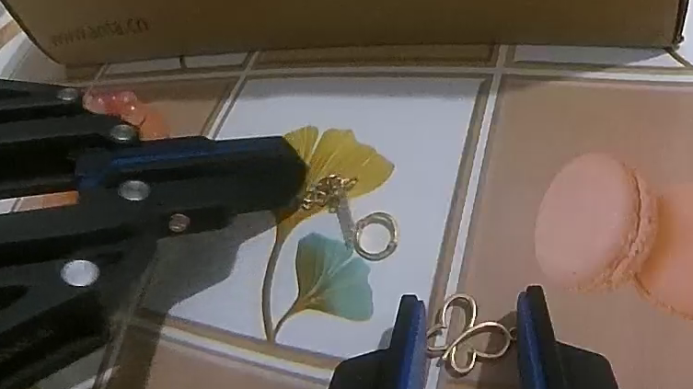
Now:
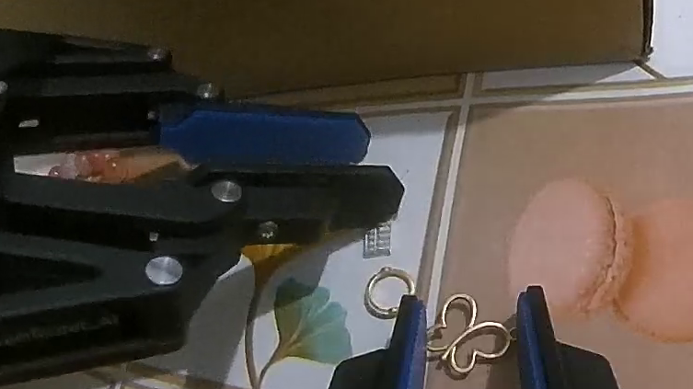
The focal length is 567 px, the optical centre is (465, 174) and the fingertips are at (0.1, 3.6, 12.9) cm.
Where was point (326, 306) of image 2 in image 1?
[349, 261]
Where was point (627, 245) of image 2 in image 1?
[651, 221]
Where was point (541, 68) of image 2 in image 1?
[574, 46]
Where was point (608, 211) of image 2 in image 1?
[635, 187]
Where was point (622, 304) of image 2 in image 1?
[644, 278]
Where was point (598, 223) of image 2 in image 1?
[624, 199]
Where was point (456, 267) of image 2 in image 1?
[481, 233]
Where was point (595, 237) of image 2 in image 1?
[621, 212]
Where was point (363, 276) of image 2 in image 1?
[386, 234]
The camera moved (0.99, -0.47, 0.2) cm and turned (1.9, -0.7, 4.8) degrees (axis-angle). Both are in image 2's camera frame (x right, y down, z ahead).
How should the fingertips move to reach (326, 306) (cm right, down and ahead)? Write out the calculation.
In image 1: (349, 261)
Lens distortion: too large to triangulate
Depth by eye ≈ 14.4 cm
Right of the camera ≈ -3.7 cm
Down from the camera ≈ 3.5 cm
Offset = (right, down, depth) − fingertips = (-3.7, 3.5, 14.4) − (0.1, 3.6, 12.9) = (-3.8, -0.1, 1.5) cm
Between the fingers? maybe
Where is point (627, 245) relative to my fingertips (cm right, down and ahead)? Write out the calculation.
In image 1: (651, 221)
Lens distortion: too large to triangulate
Depth by eye ≈ 13.2 cm
Right of the camera = (x − centre x) × depth / focal length = (627 − 465) × 13.2 / 567 = 3.8 cm
Down from the camera = (y − centre y) × depth / focal length = (245 − 174) × 13.2 / 567 = 1.7 cm
Offset = (right, down, depth) − fingertips = (3.8, 1.7, 13.2) − (0.1, 3.6, 12.9) = (3.7, -1.9, 0.3) cm
Between the fingers? no
